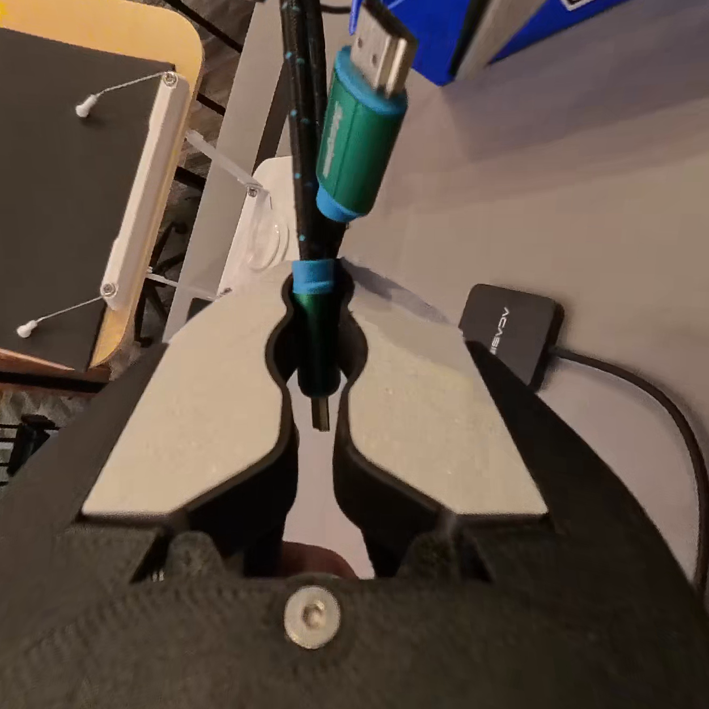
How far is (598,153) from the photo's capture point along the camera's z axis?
0.29m

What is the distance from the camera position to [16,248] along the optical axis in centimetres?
36.7

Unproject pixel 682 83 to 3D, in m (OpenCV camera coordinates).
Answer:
(0.186, -0.157, 0.261)

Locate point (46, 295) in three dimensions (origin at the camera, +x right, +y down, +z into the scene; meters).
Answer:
(-0.267, -0.052, 0.367)

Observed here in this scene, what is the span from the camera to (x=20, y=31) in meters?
0.36

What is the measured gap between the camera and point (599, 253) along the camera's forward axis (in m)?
0.28

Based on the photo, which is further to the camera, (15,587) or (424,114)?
(424,114)

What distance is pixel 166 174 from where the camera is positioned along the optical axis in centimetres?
37.2

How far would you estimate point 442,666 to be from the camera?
0.05 meters

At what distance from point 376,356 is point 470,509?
0.03m

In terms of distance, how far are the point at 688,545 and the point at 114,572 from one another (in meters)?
0.27

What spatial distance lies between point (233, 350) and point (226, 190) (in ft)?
1.96

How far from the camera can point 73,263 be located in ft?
1.20

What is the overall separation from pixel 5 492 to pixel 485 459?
0.07m

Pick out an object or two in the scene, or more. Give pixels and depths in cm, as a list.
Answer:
- grey table (656,227): 26.3 cm

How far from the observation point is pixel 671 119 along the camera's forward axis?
10.36 inches
